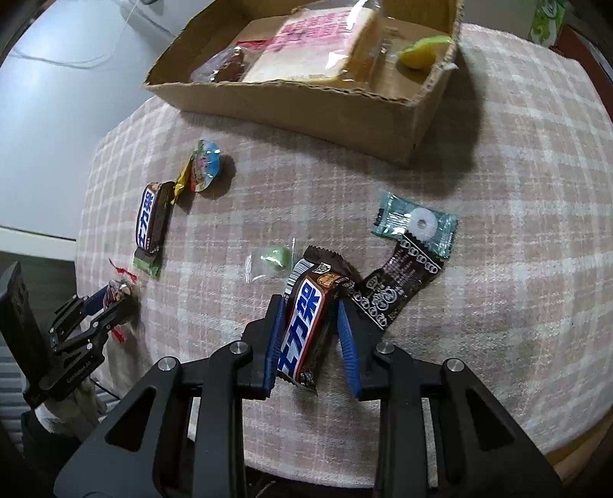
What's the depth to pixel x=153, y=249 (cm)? Pixel x=153, y=249 sits about 18 centimetres away.
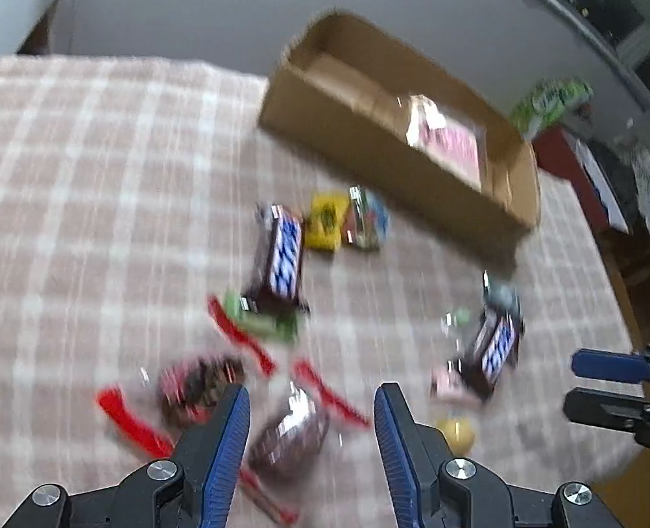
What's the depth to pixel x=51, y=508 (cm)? Pixel x=51, y=508 sits about 5 centimetres away.
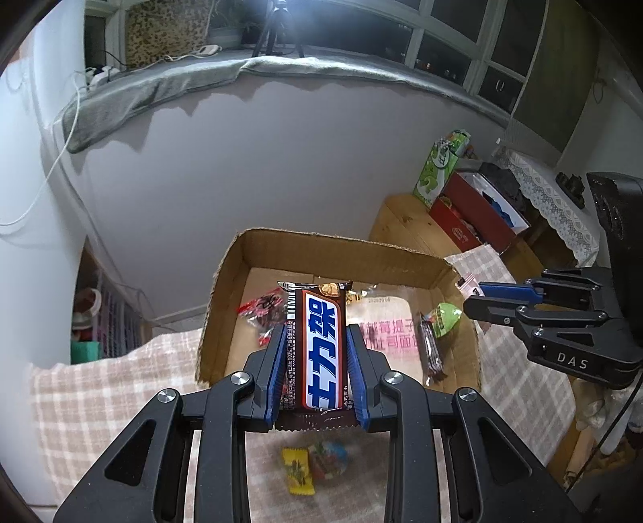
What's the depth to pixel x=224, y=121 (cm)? Pixel x=224, y=121 sits about 43 centimetres away.
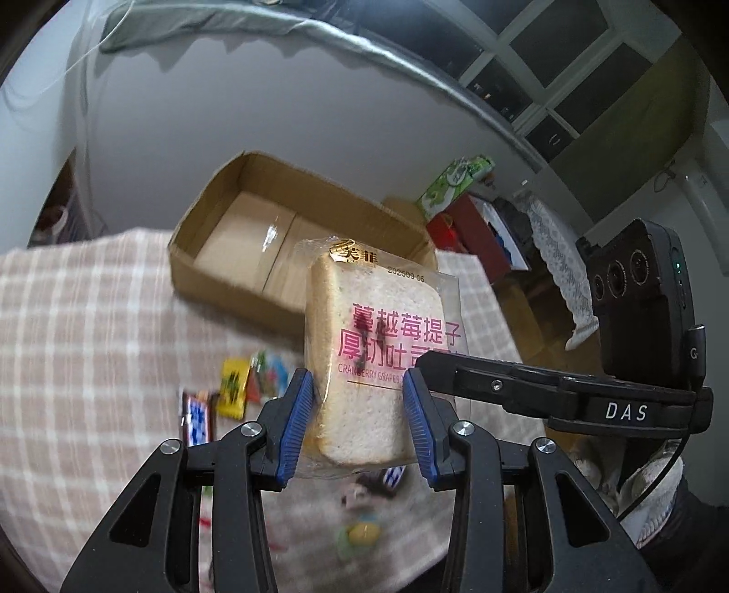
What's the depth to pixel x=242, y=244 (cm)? Pixel x=242, y=244 sits about 28 centimetres away.
